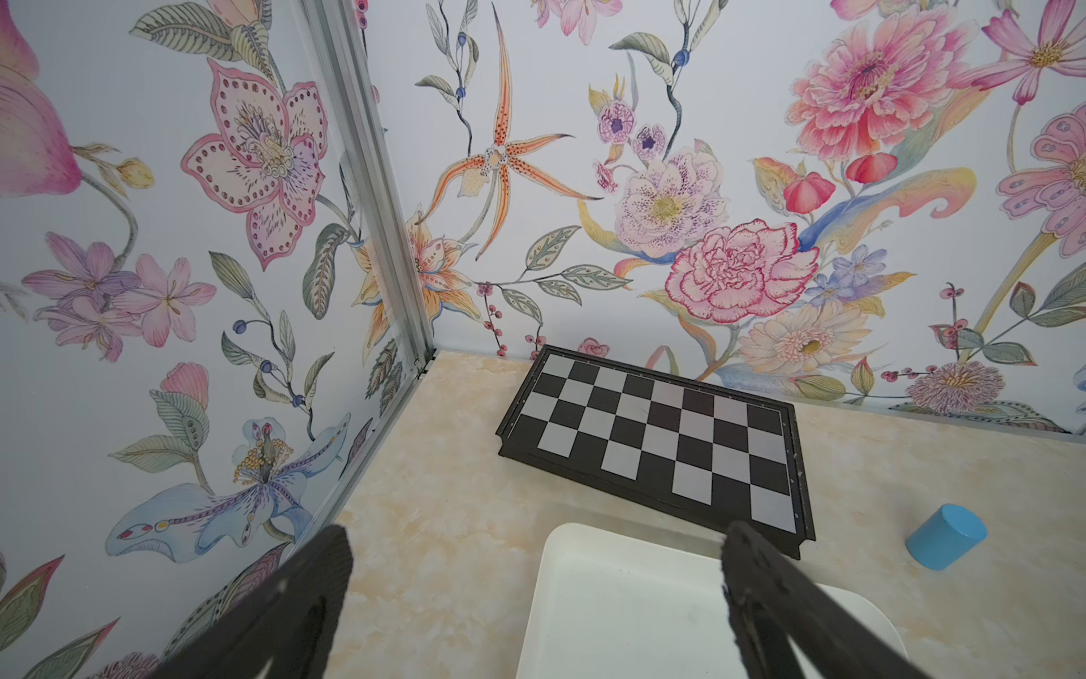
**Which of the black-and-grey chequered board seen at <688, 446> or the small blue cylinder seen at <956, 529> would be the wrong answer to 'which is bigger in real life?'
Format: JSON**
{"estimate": "the small blue cylinder"}

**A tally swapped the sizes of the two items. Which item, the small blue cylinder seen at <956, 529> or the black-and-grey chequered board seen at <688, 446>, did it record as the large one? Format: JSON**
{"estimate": "the small blue cylinder"}

